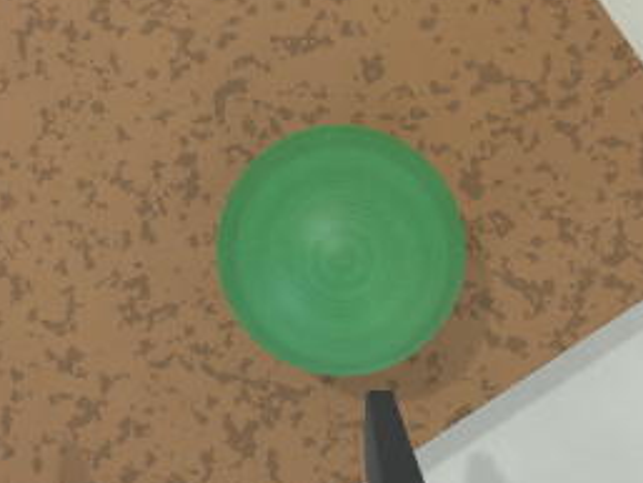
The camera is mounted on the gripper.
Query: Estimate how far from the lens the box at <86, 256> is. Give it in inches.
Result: 5.9 in
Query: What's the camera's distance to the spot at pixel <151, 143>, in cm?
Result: 14.7 cm
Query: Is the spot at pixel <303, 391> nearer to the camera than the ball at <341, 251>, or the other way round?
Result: The ball at <341, 251>
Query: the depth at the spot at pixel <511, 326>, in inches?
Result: 5.9 in
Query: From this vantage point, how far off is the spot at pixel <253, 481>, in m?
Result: 0.152 m
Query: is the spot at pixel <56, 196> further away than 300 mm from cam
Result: No
